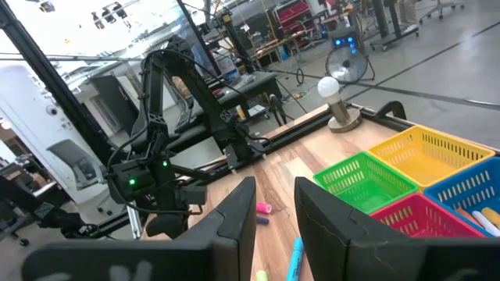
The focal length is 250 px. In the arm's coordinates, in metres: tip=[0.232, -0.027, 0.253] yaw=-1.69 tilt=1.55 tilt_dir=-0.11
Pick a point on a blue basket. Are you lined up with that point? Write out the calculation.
Blue basket: at (467, 191)
Going straight down, the gripper lands: below the image
Offset right in the image ≈ 0.218 m
Offset up in the image ≈ 0.206 m
Image right, in the arm's axes = (cos(yaw), sin(yaw)) = (cos(-1.69), sin(-1.69)) = (-0.119, -0.993)
Image up, in the arm's axes = (-sin(yaw), cos(yaw)) = (0.993, -0.119)
Move = offset right × image right + offset up × image up = 0.218 × (-0.119, -0.993) + 0.206 × (0.993, -0.119) = (0.179, -0.241) m
Target = tip + move = (0.232, -0.027) + (0.179, -0.241) = (0.411, -0.268) m
Length of the move = √(0.179² + (-0.241)²) = 0.300 m
Lined up (within 0.02 m)? 0.300 ≥ 0.02, so no
